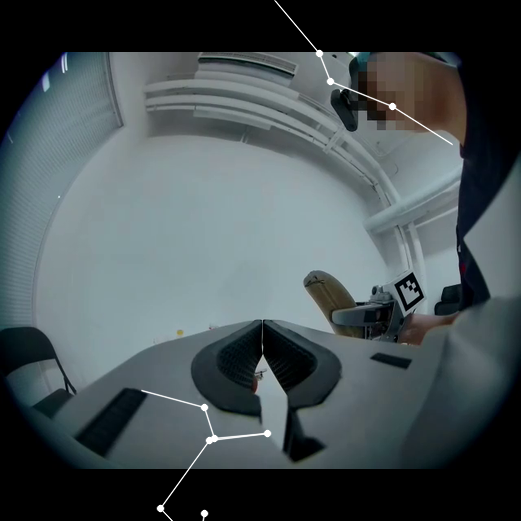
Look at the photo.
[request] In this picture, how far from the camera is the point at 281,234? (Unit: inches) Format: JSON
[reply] {"result_in": 32.8}
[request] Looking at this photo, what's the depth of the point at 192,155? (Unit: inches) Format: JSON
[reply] {"result_in": 31.3}
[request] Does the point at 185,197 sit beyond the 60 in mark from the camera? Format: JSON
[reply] {"result": false}
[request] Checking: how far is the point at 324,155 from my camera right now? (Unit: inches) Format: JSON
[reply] {"result_in": 61.6}
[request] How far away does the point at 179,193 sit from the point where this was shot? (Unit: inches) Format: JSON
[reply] {"result_in": 26.9}
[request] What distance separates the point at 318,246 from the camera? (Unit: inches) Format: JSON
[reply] {"result_in": 36.2}
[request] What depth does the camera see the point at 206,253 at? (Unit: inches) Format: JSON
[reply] {"result_in": 25.5}
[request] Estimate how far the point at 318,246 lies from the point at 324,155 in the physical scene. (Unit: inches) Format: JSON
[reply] {"result_in": 74.8}
